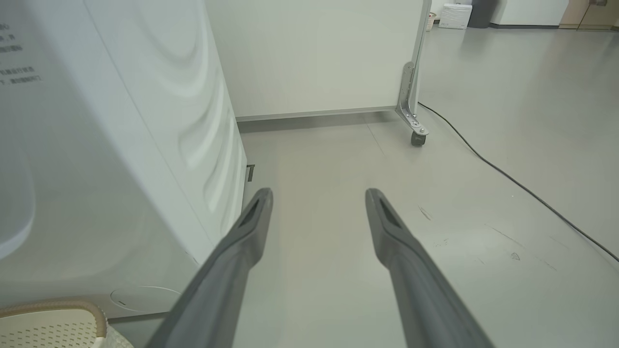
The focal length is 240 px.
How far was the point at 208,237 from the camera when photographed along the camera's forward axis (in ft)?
1.23

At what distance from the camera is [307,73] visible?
2.617ft

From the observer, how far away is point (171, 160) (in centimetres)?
29.4

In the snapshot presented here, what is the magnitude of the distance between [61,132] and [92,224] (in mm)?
118

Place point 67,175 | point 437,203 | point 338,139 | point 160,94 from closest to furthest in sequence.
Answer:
point 67,175 < point 160,94 < point 437,203 < point 338,139

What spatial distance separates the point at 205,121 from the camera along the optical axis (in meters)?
0.43

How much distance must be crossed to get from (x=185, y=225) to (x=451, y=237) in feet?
1.83

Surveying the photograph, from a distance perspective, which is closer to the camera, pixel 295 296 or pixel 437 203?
pixel 295 296

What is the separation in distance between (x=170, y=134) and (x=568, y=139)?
1298mm

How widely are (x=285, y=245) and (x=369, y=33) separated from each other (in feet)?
2.30

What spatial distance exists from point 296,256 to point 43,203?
0.41 m

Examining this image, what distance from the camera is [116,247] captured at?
287 mm

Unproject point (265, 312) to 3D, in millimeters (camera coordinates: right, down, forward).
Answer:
(-82, 230, 446)

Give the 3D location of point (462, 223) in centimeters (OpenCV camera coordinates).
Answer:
(38.3, 7.8, 57.8)

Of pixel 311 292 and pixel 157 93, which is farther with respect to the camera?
pixel 311 292

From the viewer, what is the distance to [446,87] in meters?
1.26

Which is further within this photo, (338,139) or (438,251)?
(338,139)

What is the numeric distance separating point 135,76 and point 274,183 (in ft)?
1.64

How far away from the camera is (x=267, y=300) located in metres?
0.46

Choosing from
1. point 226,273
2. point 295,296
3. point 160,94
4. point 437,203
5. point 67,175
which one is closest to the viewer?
point 226,273

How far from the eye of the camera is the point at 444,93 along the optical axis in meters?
1.20

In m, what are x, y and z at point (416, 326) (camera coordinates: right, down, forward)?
(0.029, 0.036, 0.062)

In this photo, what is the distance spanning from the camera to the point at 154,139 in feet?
0.85
